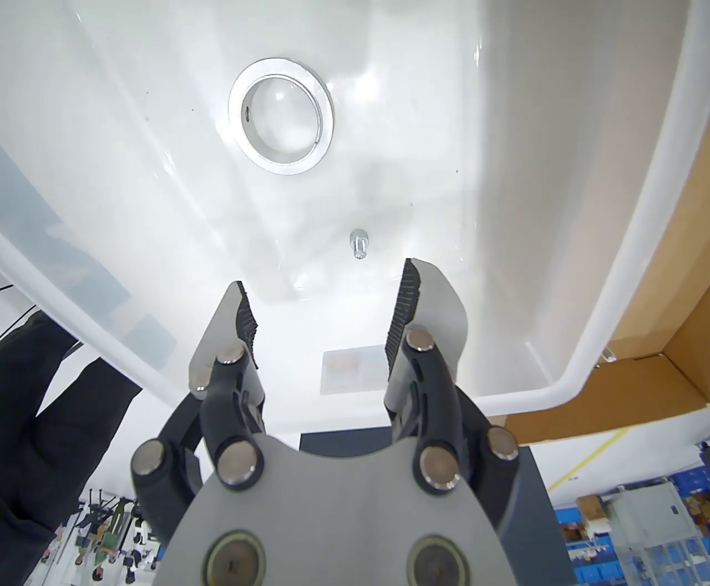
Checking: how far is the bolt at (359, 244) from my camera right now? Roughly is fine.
~0.17m.
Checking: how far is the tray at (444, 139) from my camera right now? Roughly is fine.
~0.14m.
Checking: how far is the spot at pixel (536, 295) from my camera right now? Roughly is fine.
~0.13m.
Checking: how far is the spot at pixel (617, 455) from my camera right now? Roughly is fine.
~2.63m.
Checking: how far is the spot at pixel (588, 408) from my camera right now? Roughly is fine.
~0.24m.
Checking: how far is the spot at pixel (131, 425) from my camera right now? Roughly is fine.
~2.36m.
